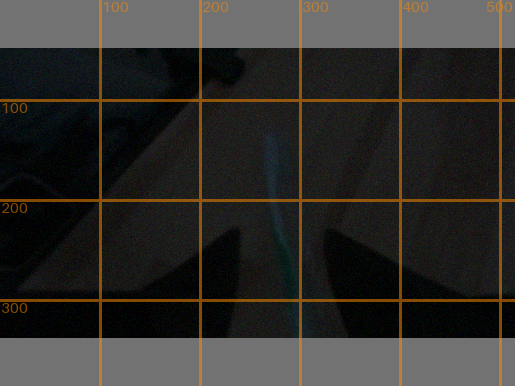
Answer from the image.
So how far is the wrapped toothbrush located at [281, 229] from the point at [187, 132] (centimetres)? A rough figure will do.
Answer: 10 cm
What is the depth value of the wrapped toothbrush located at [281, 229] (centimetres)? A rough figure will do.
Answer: 16 cm
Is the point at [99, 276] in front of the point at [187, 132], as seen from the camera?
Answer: yep
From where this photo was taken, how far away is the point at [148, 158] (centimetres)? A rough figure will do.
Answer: 18 cm
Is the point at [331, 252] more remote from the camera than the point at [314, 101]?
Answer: nope
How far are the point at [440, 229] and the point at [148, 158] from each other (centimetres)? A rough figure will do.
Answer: 20 cm
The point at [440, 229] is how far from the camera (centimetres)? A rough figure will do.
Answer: 17 cm
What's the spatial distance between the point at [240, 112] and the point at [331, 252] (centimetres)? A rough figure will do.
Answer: 14 cm
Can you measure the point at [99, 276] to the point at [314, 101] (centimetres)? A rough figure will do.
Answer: 19 cm
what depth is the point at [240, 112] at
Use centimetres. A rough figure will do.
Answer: 20 cm
